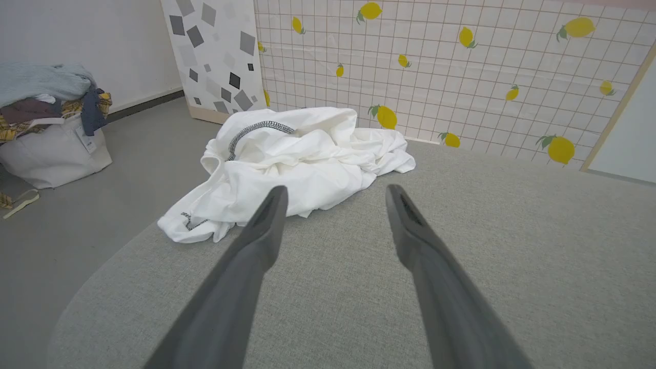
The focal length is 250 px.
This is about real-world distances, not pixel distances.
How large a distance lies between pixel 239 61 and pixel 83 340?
1.151m

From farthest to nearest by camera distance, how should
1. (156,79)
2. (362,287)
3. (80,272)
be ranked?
(156,79) → (80,272) → (362,287)

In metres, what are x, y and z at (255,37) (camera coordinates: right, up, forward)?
(-0.295, 0.574, 1.032)

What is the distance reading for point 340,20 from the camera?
2.869ft

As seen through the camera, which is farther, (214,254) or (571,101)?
(571,101)

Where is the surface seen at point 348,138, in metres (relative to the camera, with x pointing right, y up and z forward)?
(0.029, 0.051, 0.343)

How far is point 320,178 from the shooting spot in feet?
0.916

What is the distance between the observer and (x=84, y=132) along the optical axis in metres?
0.935

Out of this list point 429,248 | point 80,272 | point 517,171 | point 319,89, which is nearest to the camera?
point 429,248

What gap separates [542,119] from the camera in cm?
77.8

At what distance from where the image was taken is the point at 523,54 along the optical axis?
0.719m

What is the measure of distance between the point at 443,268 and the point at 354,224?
220mm

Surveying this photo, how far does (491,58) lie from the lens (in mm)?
758

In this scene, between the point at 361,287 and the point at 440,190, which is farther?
the point at 440,190

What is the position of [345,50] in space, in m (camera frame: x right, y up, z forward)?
(0.066, 0.462, 0.923)

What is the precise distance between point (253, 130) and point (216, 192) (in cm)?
8.1

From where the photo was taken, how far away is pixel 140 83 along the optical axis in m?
1.550

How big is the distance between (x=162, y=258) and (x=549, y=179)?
0.528 meters

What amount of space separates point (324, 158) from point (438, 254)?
25.0cm

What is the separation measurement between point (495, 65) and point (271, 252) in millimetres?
940

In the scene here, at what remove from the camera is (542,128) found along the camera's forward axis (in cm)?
79.2

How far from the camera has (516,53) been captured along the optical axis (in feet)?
2.376

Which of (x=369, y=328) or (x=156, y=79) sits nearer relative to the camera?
(x=369, y=328)
